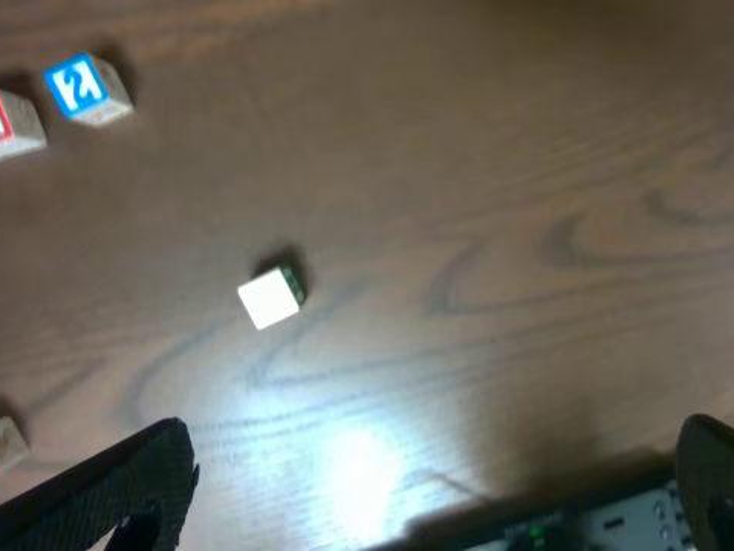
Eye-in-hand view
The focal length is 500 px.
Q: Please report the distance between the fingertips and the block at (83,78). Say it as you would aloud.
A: Thirty-three centimetres
